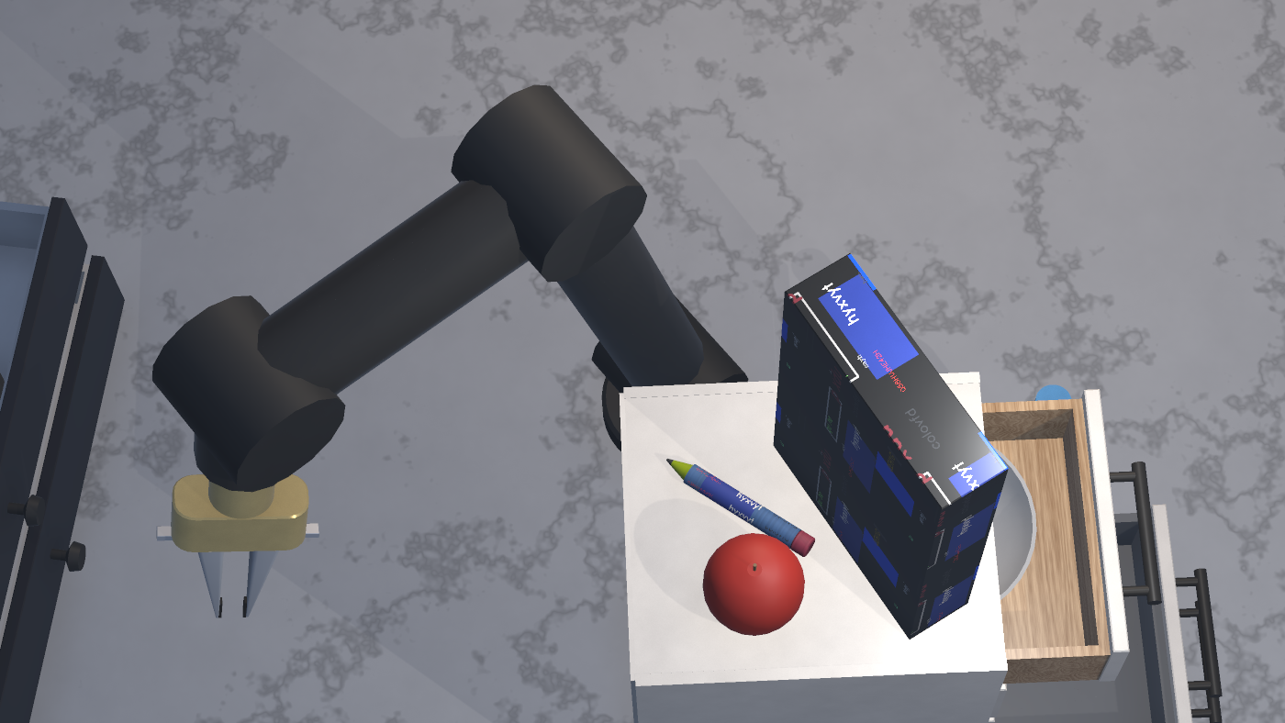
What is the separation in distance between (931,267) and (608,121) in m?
0.353

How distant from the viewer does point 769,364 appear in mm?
2589

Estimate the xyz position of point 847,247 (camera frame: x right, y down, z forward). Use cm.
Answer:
(19.9, -11.1, 263.6)

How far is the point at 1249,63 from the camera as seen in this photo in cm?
270.6

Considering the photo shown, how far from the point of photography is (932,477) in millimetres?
1745

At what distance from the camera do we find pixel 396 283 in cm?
195.3

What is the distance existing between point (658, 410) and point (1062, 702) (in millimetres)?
515

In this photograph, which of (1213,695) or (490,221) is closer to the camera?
(490,221)

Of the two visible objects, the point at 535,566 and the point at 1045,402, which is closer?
the point at 1045,402

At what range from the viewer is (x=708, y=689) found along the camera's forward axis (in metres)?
2.005

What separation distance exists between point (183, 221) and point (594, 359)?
1.521 ft

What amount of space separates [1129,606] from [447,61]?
0.878 meters

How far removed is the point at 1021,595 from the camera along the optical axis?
82.80 inches

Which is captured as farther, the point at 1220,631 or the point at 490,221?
the point at 1220,631

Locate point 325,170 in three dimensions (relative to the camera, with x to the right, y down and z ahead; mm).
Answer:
(-313, -189, 2679)

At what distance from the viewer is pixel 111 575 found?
8.263 feet

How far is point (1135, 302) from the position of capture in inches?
102.66
